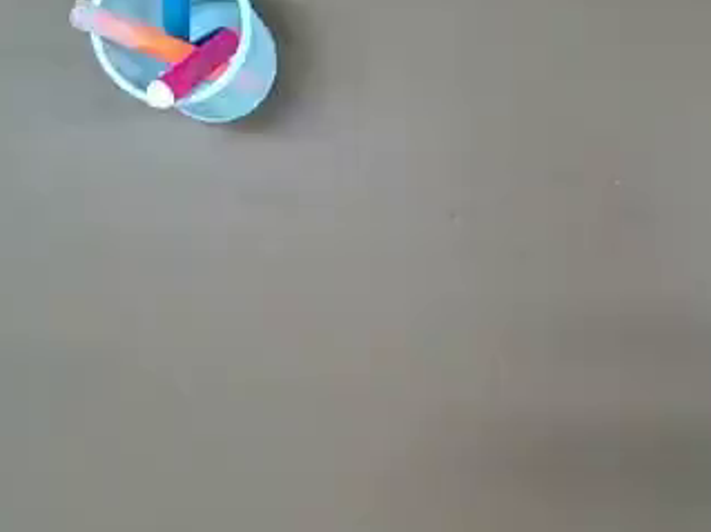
1. In three-dimensional space, how far apart are the spot at (698, 330) and the spot at (166, 444) (meters)? Roughly is fine.
Close to 0.38 m.
2. What's the z-distance of the spot at (665, 61) from the camera (meters)? Roughly is fine.
Close to 0.57 m.
3. Is the separation between the spot at (166, 444) and the camera under 1.3 m?
yes
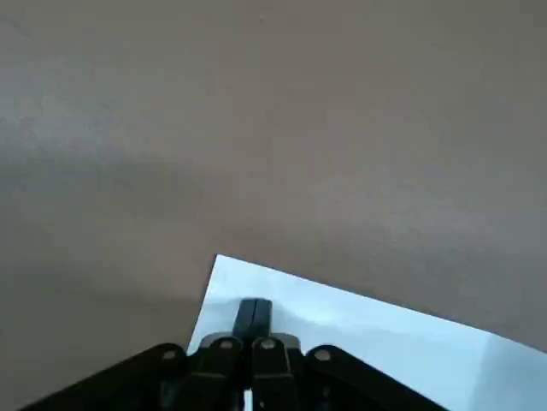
4. In three-dimensional space, how far apart are the spot at (447, 66) and the spot at (224, 330) (meters)? Roughly is fine.
Close to 0.17 m.
5. What's the z-distance of the spot at (482, 284) from the camera (meters)? Roughly is fine.
Close to 0.17 m.
6. Is the separation between the spot at (383, 173) and the camera under 0.29 m?
yes
